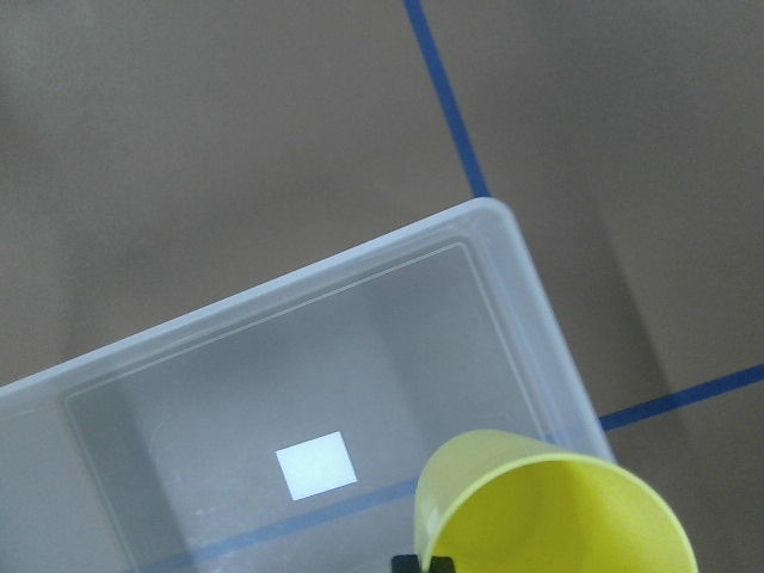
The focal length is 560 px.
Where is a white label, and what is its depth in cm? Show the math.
Pixel: (318, 464)
Endpoints: (284, 477), (349, 455)
Apparent size = sqrt((349 - 284)**2 + (477 - 455)**2) = 69 px
Actual size ~ 4.5 cm
Distance from the camera = focal length * actual size / apparent size = 560 * 4.5 / 69 = 36.5 cm
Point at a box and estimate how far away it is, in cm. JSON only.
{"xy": [238, 407], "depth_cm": 36.9}
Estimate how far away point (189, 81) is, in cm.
36.2
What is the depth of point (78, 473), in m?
0.376
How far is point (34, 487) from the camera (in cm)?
37.9
